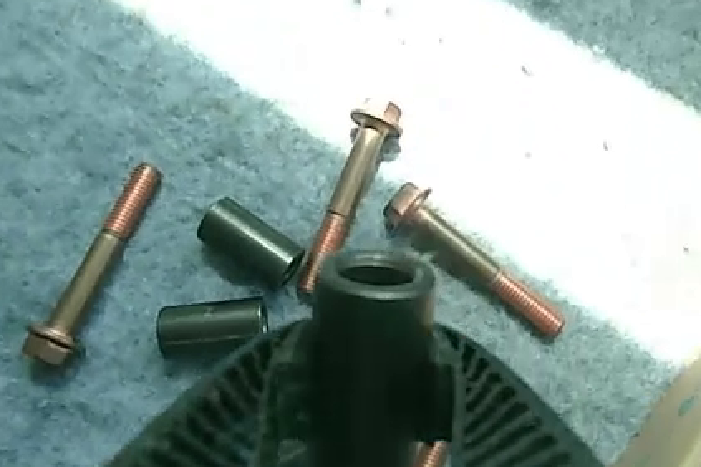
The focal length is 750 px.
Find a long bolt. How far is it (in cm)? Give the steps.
Location: (52, 337)
Opposite edges: (38, 359), (160, 174)
Size in the image = √((160 - 38)² + (359 - 174)²) = 222 px
Actual size ≈ 7.3 cm
Depth = focal length × actual size / size in the image = 750 × 7.3 / 222 = 24.7 cm
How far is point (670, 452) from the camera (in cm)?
22.0
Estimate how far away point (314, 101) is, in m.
0.284
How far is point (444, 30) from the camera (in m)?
0.296
